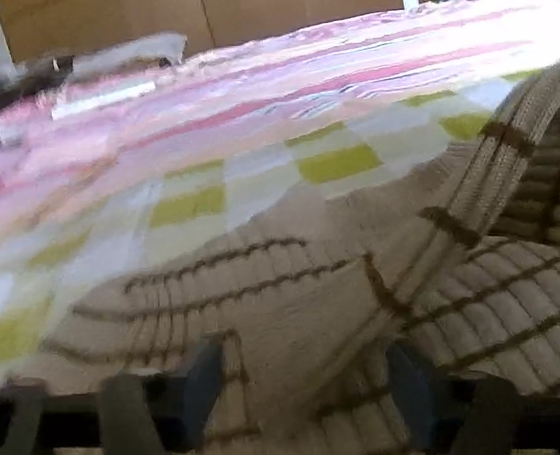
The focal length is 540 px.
What's the as-the-crow-flies distance from the spot at pixel x=351, y=410 to the spot at pixel x=323, y=66? [centimetres]
about 64.6 centimeters
Tell me by how much the spot at pixel x=176, y=159 is farther from the camera than the spot at pixel x=351, y=410. [centimetres]
about 35.0 centimeters
Find which of the spot at pixel x=154, y=187 and the spot at pixel x=125, y=65 lies farther from the camera.
the spot at pixel x=125, y=65
closer to camera: the spot at pixel x=323, y=66 or the spot at pixel x=246, y=392?
the spot at pixel x=246, y=392
distance the spot at pixel x=154, y=187 and the spot at pixel x=246, y=392
[centimetres]
about 30.0 centimeters
What's the z-distance of the spot at pixel x=108, y=56 from the camera? [centimetres]
about 142.7 centimeters
Length of the straight line joining the spot at pixel x=125, y=65 and the spot at pixel x=176, y=159? [centimetres]
about 86.9 centimeters
